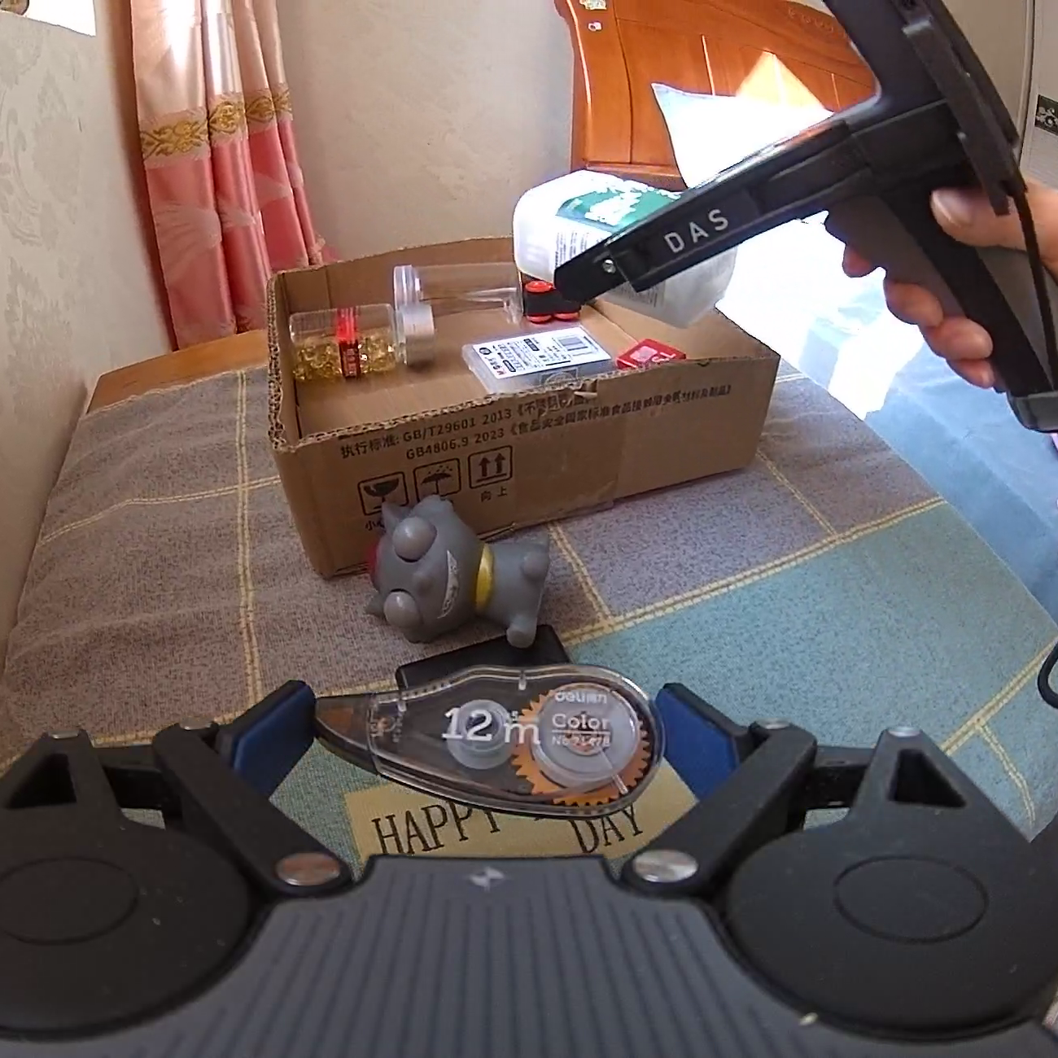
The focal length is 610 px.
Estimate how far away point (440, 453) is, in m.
0.252
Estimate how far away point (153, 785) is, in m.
0.079
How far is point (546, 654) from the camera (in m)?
0.241
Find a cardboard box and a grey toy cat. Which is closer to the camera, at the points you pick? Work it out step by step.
Cardboard box: pixel (518, 461), depth ≈ 27.0 cm
Grey toy cat: pixel (436, 578), depth ≈ 22.6 cm
Comparison: 22.6 < 27.0
Closer: grey toy cat
